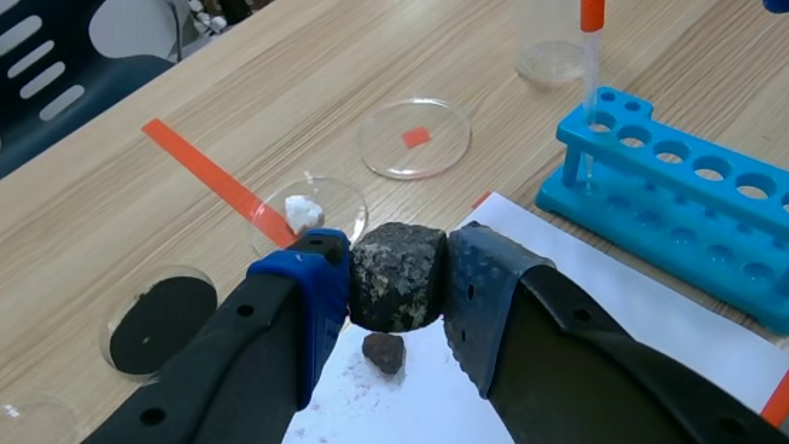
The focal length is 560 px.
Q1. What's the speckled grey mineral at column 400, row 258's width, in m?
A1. ~0.022 m.

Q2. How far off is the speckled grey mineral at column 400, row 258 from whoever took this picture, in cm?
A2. ~13.6 cm.

